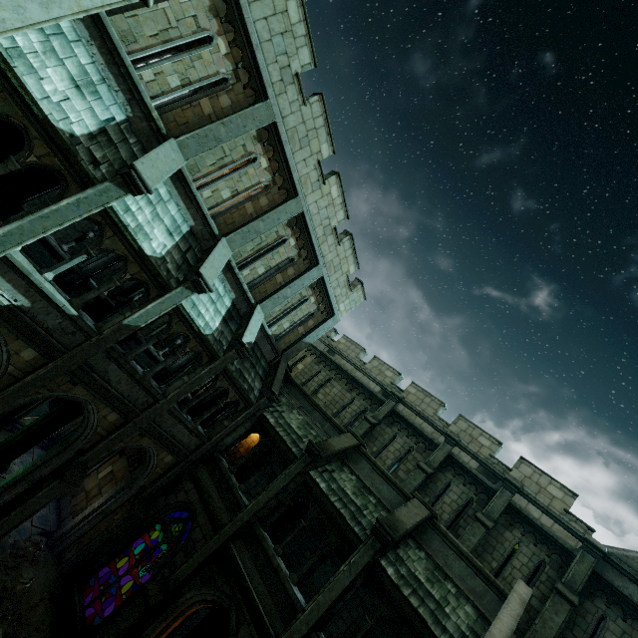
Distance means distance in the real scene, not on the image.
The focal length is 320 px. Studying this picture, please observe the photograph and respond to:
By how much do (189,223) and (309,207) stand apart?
15.5 feet

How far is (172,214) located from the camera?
973 cm

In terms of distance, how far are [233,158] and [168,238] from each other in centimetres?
350

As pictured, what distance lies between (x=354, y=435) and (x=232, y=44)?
14044 mm

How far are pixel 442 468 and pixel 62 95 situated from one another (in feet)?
59.5

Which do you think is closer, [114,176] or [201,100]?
[114,176]

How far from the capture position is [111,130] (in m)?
7.89

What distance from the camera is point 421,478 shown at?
14.2 m

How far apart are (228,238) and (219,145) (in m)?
2.92

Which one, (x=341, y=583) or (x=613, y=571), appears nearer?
(x=341, y=583)

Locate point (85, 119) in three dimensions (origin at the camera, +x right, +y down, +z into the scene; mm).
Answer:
(-5333, -4560, 7277)

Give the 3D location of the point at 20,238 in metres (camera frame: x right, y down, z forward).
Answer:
(-6.60, -1.77, 7.05)

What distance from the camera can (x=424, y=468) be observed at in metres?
14.4

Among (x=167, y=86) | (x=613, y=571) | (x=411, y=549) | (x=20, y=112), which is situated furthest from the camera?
(x=613, y=571)

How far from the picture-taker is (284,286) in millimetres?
13805

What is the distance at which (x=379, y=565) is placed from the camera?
30.6 ft

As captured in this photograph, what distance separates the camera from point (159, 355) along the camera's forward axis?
16.5 meters

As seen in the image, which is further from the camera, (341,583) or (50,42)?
(341,583)

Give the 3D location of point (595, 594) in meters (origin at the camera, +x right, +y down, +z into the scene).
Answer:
(9.40, 9.37, 10.84)

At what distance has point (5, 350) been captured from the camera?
797 cm

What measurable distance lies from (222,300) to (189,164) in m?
4.58

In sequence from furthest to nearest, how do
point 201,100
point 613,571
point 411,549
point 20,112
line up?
point 613,571, point 411,549, point 201,100, point 20,112

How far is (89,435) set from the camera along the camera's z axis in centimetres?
1019
